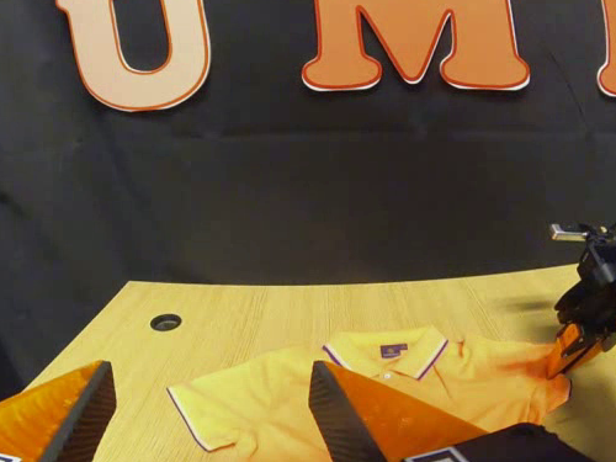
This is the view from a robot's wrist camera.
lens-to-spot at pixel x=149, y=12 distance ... 51.4 centimetres
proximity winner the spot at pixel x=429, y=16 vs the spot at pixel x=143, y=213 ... the spot at pixel x=429, y=16
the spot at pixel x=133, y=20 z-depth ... 52.0 centimetres
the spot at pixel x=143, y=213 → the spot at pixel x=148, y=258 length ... 10.6 centimetres
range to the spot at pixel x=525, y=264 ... 66.4 centimetres
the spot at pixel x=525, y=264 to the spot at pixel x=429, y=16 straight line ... 50.7 centimetres
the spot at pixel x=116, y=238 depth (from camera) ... 70.6 centimetres
